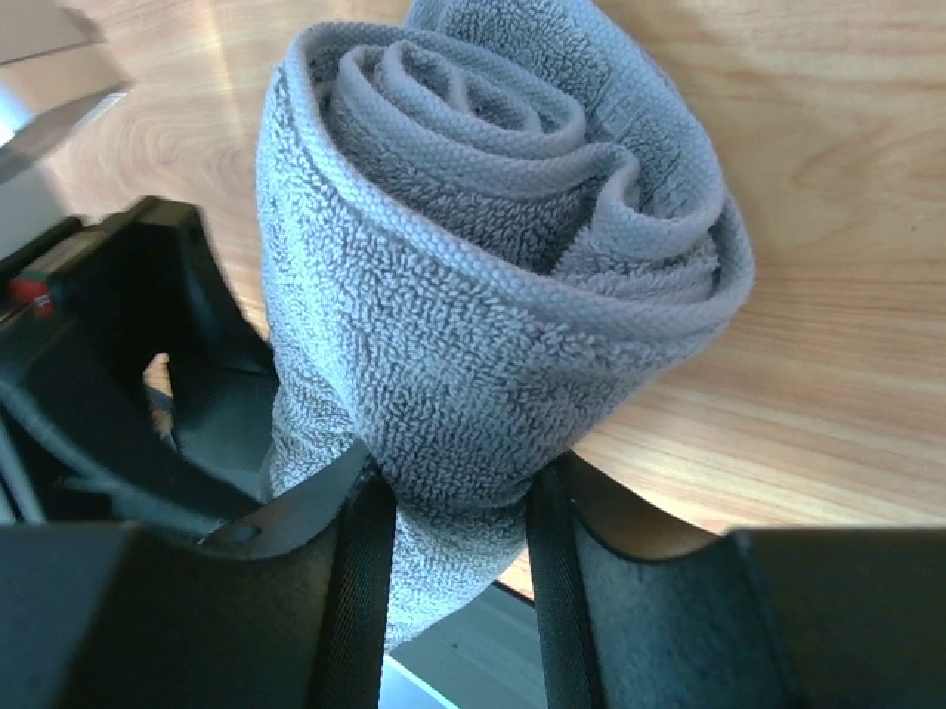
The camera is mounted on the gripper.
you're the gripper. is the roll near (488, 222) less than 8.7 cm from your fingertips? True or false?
True
